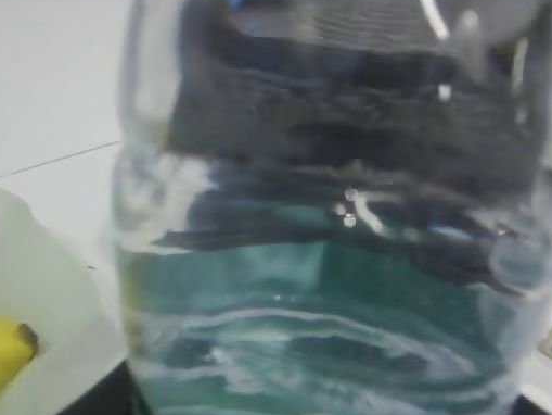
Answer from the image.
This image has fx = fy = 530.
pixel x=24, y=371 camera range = 0.178 metres
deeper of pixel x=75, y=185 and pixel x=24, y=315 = Pixel x=75, y=185
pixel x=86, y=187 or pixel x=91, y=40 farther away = Pixel x=91, y=40
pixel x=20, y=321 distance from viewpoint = 0.195 metres
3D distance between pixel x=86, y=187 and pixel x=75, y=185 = 0.007 metres
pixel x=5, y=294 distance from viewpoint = 0.205 metres
